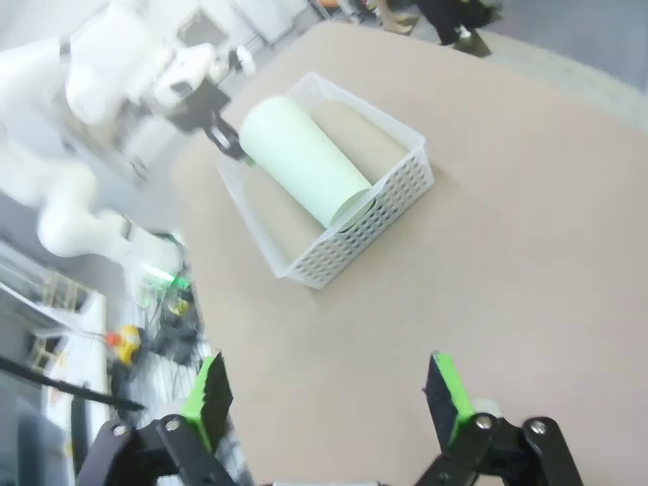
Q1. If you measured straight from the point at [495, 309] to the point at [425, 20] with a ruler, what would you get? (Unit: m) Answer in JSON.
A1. {"result_m": 2.650}

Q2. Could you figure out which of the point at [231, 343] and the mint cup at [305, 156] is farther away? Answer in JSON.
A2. {"result": "point at [231, 343]"}

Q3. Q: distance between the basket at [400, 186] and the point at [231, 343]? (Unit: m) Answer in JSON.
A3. {"result_m": 0.308}

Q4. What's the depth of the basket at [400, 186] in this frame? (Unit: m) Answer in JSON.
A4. {"result_m": 0.381}

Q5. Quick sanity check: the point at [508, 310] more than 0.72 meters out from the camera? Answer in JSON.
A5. {"result": false}

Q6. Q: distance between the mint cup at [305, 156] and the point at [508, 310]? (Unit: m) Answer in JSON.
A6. {"result_m": 0.249}

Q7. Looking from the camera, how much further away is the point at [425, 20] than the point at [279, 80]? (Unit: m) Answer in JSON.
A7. {"result_m": 1.409}

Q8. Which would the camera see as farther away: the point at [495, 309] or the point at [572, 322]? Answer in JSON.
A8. {"result": "point at [495, 309]"}

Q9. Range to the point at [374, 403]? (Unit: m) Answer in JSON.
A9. {"result_m": 0.337}

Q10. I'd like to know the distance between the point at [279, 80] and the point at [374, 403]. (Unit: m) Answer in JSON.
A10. {"result_m": 0.752}

